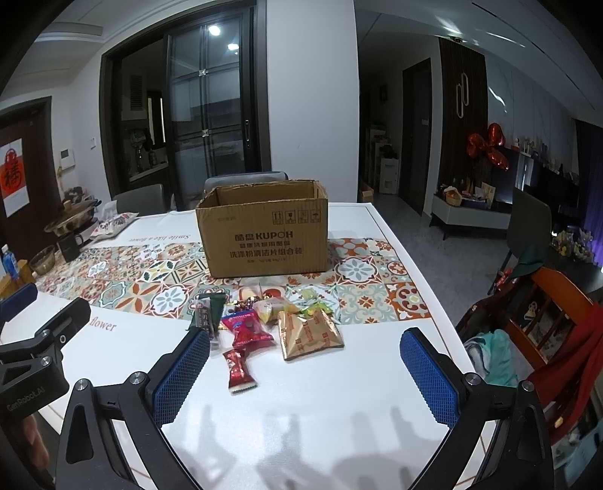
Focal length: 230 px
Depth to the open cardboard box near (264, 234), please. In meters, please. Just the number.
0.394
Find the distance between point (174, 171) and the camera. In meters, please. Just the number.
1.558
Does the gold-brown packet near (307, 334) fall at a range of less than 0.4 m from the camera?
yes
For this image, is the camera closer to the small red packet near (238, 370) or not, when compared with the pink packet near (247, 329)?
yes
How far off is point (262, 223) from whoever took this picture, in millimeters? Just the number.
383
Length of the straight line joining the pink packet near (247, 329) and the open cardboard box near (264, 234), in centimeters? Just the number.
16.7
